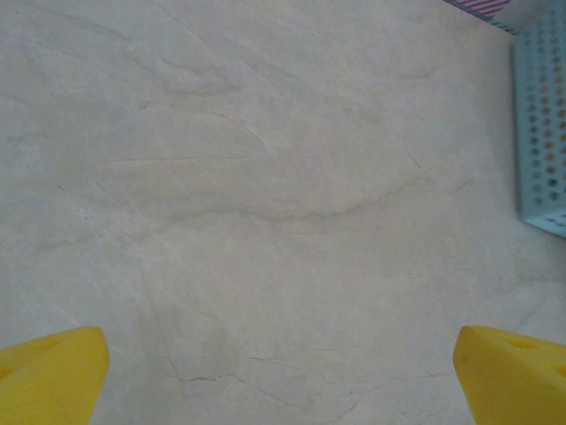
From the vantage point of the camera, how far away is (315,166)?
307 millimetres

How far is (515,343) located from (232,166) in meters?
0.233

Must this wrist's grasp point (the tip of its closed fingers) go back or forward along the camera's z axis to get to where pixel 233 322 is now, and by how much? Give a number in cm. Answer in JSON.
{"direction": "forward", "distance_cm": 15.4}

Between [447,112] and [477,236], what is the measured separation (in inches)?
5.57

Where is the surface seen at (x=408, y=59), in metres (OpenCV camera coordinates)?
(0.147, -0.174, 0.390)

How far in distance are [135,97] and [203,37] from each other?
0.089 meters

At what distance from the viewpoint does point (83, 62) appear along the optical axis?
0.267 m

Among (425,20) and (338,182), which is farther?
(425,20)

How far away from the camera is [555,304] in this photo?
0.352m

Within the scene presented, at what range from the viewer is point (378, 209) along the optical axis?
1.037 ft

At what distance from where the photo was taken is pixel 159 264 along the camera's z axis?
242mm

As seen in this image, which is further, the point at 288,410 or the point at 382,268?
the point at 382,268

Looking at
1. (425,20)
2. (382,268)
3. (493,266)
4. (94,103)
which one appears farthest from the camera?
(425,20)

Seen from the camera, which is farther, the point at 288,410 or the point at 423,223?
the point at 423,223

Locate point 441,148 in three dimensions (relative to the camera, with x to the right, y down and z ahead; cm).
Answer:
(17.3, -6.9, 36.5)

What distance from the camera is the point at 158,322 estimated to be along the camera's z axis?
23.2 centimetres

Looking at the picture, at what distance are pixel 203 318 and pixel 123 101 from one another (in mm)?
176

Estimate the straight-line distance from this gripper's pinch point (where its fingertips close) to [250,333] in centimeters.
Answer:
16.5

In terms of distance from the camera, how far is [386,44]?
38.5 cm

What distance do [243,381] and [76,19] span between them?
0.307m

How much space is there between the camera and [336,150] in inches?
12.59

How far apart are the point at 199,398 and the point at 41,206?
16.5 cm

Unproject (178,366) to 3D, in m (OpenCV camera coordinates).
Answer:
(-0.066, 0.100, 0.228)

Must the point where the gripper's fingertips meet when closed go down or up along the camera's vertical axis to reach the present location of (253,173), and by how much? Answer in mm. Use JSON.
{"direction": "up", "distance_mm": 68}

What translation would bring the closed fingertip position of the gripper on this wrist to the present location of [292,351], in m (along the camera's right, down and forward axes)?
(0.010, 0.065, 0.161)

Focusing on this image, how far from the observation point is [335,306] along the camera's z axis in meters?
0.275

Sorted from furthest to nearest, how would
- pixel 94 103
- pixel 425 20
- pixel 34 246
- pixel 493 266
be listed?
pixel 425 20
pixel 493 266
pixel 94 103
pixel 34 246
